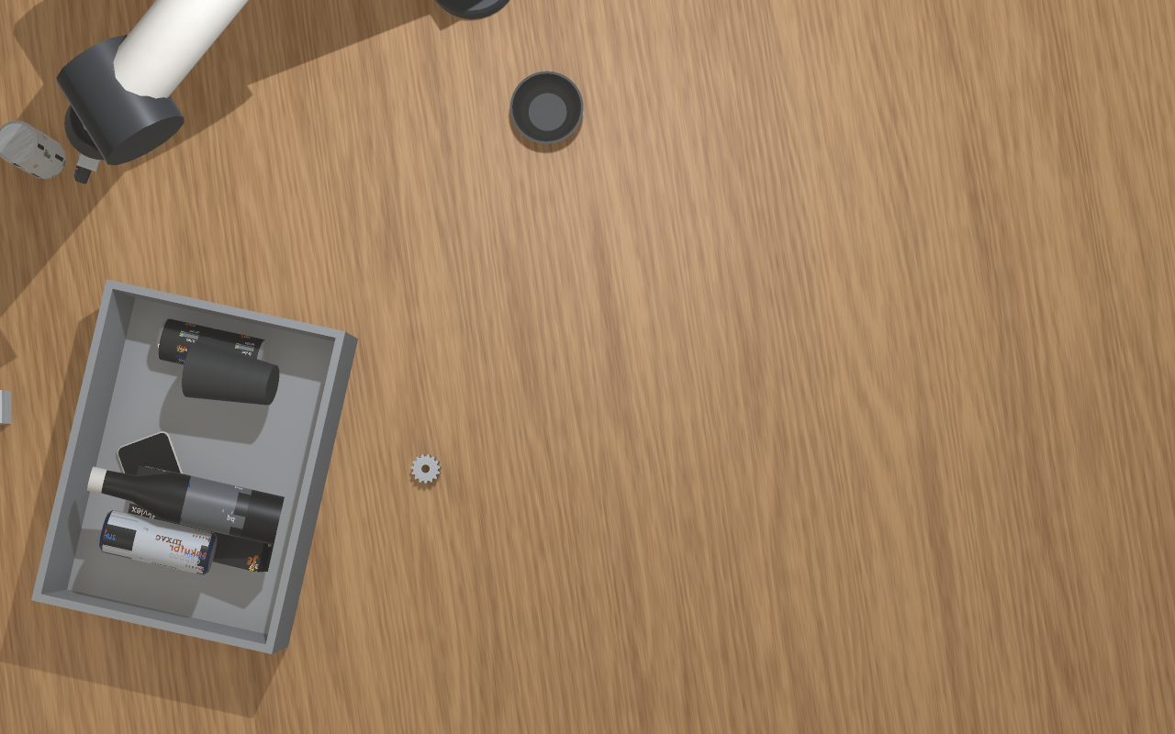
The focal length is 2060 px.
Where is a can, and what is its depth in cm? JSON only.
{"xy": [158, 542], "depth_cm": 248.8}
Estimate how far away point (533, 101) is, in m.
2.636
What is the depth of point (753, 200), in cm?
262.7
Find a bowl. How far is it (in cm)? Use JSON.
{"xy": [546, 107], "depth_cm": 263.5}
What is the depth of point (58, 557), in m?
2.536
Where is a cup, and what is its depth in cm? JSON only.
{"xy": [228, 376], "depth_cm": 250.6}
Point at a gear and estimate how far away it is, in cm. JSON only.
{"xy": [421, 464], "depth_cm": 259.5}
